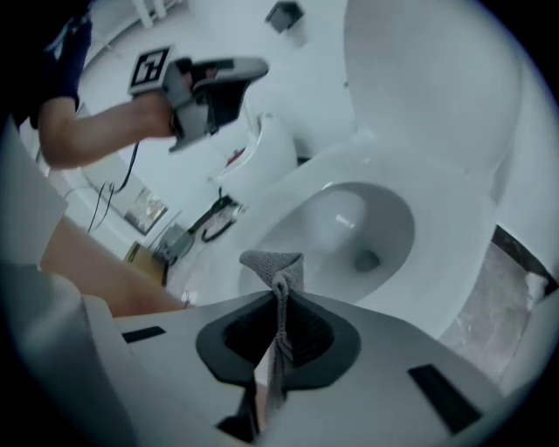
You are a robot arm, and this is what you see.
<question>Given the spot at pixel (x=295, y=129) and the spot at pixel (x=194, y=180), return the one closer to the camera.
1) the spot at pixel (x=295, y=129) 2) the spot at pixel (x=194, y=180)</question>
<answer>1</answer>
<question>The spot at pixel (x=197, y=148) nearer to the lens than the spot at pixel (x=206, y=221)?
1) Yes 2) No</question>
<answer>1</answer>
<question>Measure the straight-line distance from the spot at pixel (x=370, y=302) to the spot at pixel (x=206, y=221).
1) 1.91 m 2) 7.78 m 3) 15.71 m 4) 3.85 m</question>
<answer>1</answer>
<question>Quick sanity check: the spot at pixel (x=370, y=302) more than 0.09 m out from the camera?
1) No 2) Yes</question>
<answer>2</answer>
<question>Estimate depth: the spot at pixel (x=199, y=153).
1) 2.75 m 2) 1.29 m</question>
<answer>2</answer>
